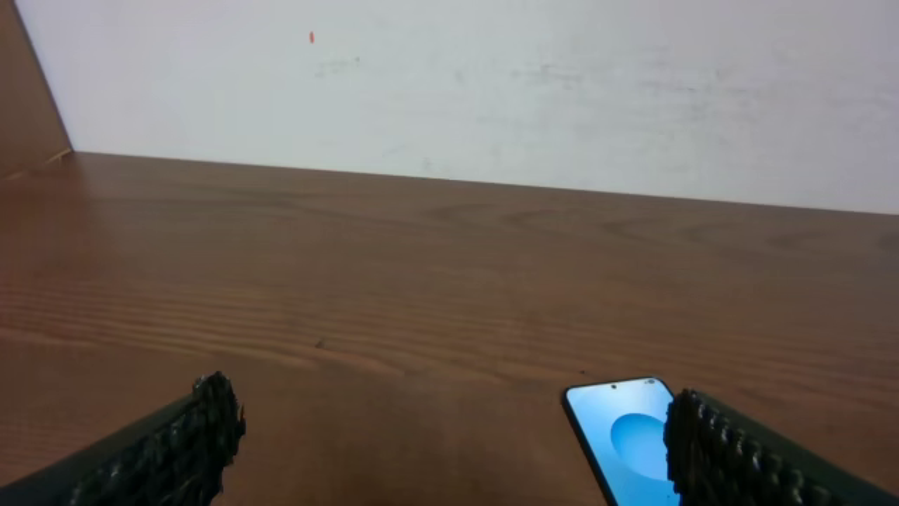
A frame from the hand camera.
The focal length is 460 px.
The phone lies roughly 240 mm from the fingertips.
